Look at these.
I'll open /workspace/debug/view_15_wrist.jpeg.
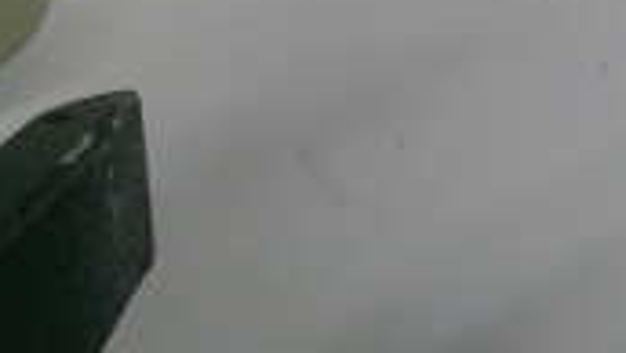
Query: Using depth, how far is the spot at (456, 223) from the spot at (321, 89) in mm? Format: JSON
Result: {"result_mm": 39}
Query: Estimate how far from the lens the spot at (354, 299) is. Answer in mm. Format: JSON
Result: {"result_mm": 148}
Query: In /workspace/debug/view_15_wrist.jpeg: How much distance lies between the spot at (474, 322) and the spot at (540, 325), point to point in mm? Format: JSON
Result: {"result_mm": 12}
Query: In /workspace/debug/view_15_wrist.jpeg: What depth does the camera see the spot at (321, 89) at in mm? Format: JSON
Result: {"result_mm": 165}
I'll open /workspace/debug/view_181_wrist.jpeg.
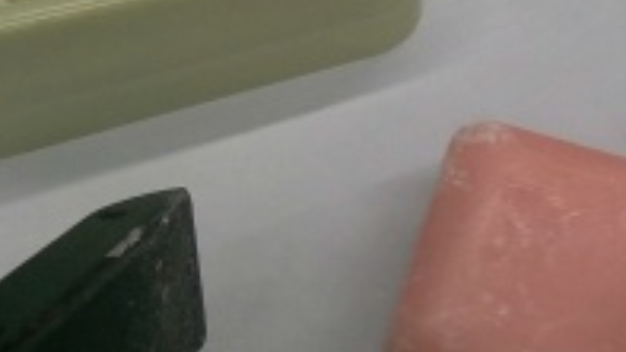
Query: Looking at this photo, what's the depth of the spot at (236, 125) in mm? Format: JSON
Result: {"result_mm": 165}
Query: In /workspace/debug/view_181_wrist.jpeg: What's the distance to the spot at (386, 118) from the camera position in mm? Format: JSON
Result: {"result_mm": 163}
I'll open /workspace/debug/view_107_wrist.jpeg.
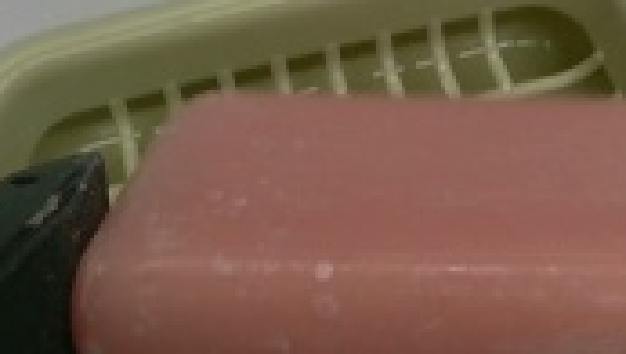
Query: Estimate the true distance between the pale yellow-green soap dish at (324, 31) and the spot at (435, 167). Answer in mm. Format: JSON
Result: {"result_mm": 55}
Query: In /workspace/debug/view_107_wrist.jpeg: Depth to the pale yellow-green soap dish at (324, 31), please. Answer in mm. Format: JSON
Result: {"result_mm": 138}
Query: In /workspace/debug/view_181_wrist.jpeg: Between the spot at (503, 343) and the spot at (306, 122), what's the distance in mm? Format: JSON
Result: {"result_mm": 78}
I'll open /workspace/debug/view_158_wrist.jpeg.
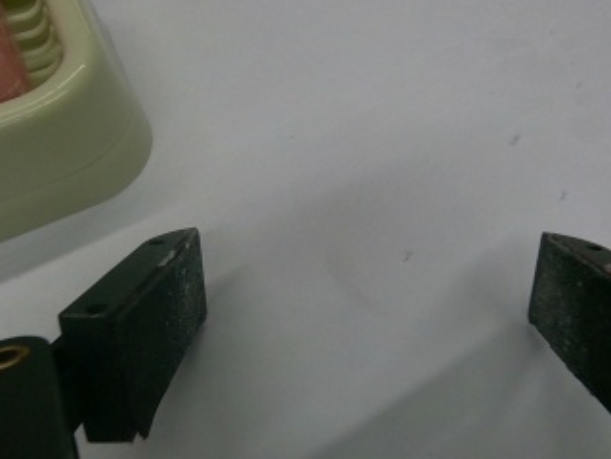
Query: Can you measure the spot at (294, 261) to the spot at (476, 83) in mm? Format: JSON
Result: {"result_mm": 88}
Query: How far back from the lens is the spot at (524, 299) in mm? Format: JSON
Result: {"result_mm": 103}
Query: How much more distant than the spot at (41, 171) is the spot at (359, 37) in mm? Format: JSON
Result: {"result_mm": 45}
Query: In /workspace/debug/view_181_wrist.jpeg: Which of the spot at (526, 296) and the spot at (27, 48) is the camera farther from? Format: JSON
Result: {"result": "spot at (27, 48)"}
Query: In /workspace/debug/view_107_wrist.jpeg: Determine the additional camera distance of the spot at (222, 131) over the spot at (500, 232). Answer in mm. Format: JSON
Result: {"result_mm": 20}
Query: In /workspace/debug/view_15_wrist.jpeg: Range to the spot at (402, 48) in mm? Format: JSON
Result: {"result_mm": 170}
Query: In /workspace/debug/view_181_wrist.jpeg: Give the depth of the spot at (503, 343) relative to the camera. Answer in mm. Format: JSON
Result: {"result_mm": 104}
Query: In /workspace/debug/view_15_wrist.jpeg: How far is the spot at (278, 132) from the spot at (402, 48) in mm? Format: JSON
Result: {"result_mm": 34}
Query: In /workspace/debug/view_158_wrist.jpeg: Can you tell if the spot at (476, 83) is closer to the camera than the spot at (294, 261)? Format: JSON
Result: {"result": false}
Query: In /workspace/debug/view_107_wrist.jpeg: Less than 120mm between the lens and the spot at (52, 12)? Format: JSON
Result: {"result": false}
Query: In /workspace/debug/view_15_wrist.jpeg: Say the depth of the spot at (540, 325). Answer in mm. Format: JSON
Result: {"result_mm": 147}
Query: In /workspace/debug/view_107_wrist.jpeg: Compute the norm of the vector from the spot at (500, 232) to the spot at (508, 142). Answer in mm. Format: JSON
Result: {"result_mm": 20}
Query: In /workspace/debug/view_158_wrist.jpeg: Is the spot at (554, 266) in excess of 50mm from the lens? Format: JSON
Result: {"result": true}
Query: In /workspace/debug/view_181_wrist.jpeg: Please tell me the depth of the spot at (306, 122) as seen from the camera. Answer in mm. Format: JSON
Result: {"result_mm": 164}
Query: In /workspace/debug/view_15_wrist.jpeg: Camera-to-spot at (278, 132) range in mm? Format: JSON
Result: {"result_mm": 161}
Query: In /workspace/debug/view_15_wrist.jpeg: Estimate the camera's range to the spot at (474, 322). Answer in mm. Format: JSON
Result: {"result_mm": 147}
